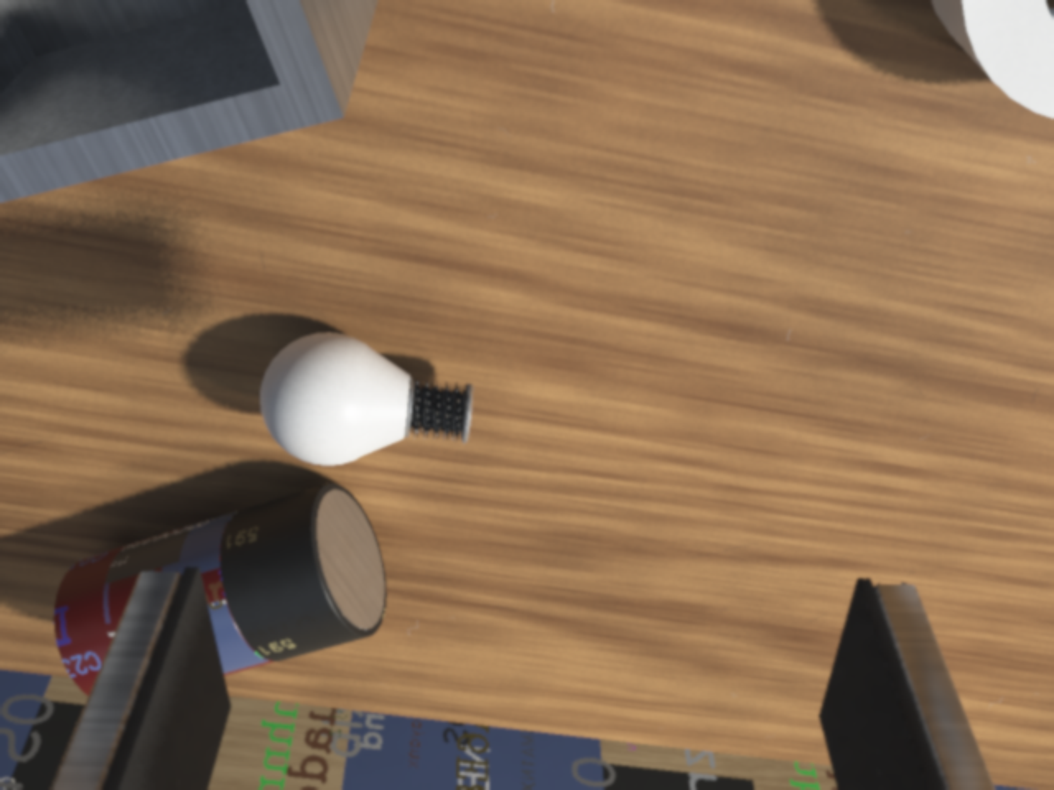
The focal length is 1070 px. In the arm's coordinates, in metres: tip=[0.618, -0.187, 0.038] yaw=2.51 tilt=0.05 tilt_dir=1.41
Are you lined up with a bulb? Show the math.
Bulb: at (351, 400)
Going straight down, the gripper lands at: (519, 212)
Error right in the picture ≈ -0.030 m
Error up in the picture ≈ -0.027 m
Picture right, in the arm's axes = (cos(yaw), sin(yaw)) = (cos(2.51), sin(2.51)) = (-0.807, 0.590)
Picture up, in the arm's axes = (-sin(yaw), cos(yaw)) = (-0.590, -0.807)
Move = error right × picture right + error up × picture up = -0.030 × (-0.807, 0.590) + (-0.027) × (-0.590, -0.807) = (0.040, 0.004) m
Target = tip + move = (0.618, -0.187) + (0.040, 0.004) = (0.658, -0.183) m
Length of the move = √(0.040² + 0.004²) = 0.040 m
Lined up (within 0.02 m)? 0.040 ≥ 0.02, so no
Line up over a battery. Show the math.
Battery: at (252, 581)
Going straight down, the gripper lands at: (519, 212)
Error right in the picture ≈ -0.052 m
Error up in the picture ≈ -0.066 m
Picture right, in the arm's axes = (cos(yaw), sin(yaw)) = (cos(2.51), sin(2.51)) = (-0.807, 0.590)
Picture up, in the arm's axes = (-sin(yaw), cos(yaw)) = (-0.590, -0.807)
Move = error right × picture right + error up × picture up = -0.052 × (-0.807, 0.590) + (-0.066) × (-0.590, -0.807) = (0.081, 0.023) m
Target = tip + move = (0.618, -0.187) + (0.081, 0.023) = (0.699, -0.164) m
Length of the move = √(0.081² + 0.023²) = 0.084 m
Already lined up (within 0.02 m)? 0.084 ≥ 0.02, so no
